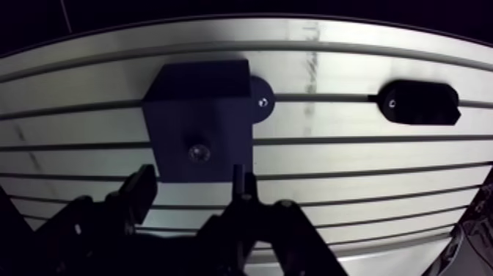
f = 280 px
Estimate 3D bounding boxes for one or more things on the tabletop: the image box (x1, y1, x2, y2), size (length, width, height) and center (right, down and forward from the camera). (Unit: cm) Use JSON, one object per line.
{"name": "black plastic part", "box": [376, 80, 461, 126], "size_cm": [10.0, 3.9, 3.7], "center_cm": [17.6, -3.7, 23.6]}

